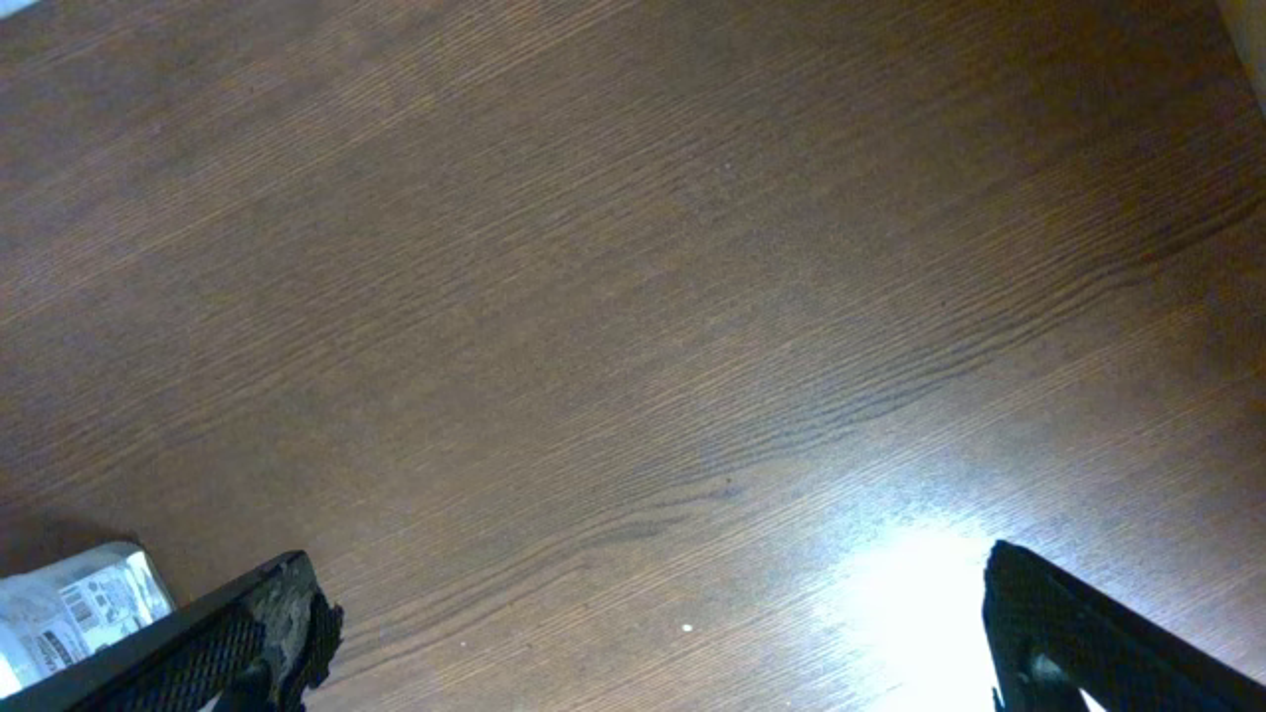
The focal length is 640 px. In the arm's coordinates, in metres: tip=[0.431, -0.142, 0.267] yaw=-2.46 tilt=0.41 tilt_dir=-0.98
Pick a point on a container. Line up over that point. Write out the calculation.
Container: pixel (76, 604)
Going straight down, the gripper lands at: (611, 405)
Gap right in the picture: about -0.253 m
Gap up in the picture: about -0.087 m
Picture right, in the arm's axes = (cos(yaw), sin(yaw)) = (cos(-2.46), sin(-2.46)) = (-0.777, -0.630)
Picture up, in the arm's axes = (-sin(yaw), cos(yaw)) = (0.630, -0.777)
Move = gap right * picture right + gap up * picture up = -0.253 * (-0.777, -0.630) + (-0.087) * (0.630, -0.777) = (0.142, 0.227) m
New position = tip + move = (0.431, -0.142) + (0.142, 0.227) = (0.573, 0.085) m
Distance to move = sqrt(0.142^2 + 0.227^2) = 0.268 m
Lined up to begin with (within 0.02 m)? 0.268 >= 0.02, so no
